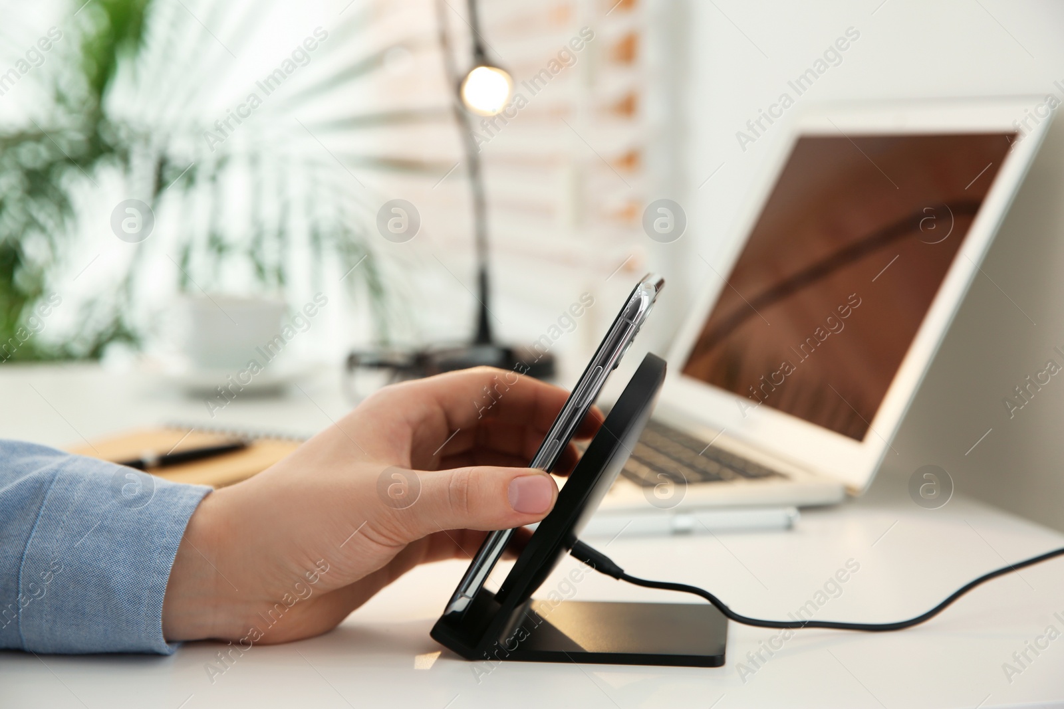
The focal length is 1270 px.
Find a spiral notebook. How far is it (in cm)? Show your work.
Position in the image: (195, 439)
Endpoints: (72, 448), (299, 446)
Span in the image = sqrt((299 - 72)^2 + (448 - 446)^2) = 227 px
Actual span ≈ 12.9 cm
Depth = focal length * actual span / span in the image = 1270 * 12.9 / 227 = 72.2 cm
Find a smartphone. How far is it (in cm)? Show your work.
Position in the image: (565, 426)
Endpoints: (450, 614), (658, 276)
Span in the image = sqrt((658 - 450)^2 + (614 - 276)^2) = 397 px
Actual span ≈ 14.8 cm
Depth = focal length * actual span / span in the image = 1270 * 14.8 / 397 = 47.3 cm
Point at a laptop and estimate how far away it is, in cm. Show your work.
Position in the image: (828, 303)
Endpoints: (678, 507), (975, 102)
Span in the image = sqrt((975 - 678)^2 + (507 - 102)^2) = 502 px
Actual span ≈ 27.9 cm
Depth = focal length * actual span / span in the image = 1270 * 27.9 / 502 = 70.6 cm
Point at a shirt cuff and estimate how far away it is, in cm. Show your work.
Position in the image: (104, 560)
Endpoints: (67, 652), (137, 471)
Span in the image = sqrt((137 - 67)^2 + (652 - 471)^2) = 194 px
Actual span ≈ 7.5 cm
Depth = focal length * actual span / span in the image = 1270 * 7.5 / 194 = 49.1 cm
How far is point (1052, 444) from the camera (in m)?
0.626
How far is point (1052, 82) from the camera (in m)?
0.633
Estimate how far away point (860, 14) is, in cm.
77.8
